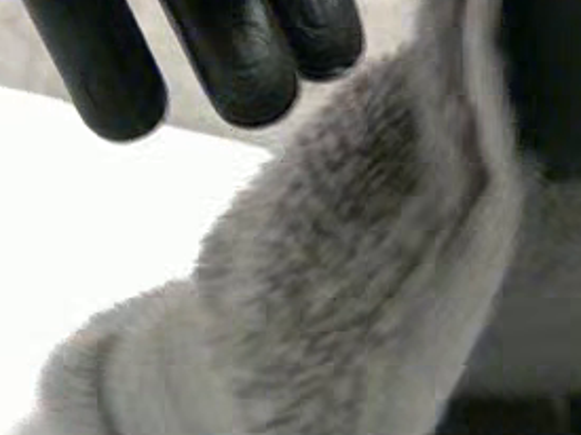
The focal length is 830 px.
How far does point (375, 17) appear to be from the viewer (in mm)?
709

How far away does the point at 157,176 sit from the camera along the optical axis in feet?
1.725

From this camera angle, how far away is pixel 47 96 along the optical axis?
2.139ft

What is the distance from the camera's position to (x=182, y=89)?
68.1 cm
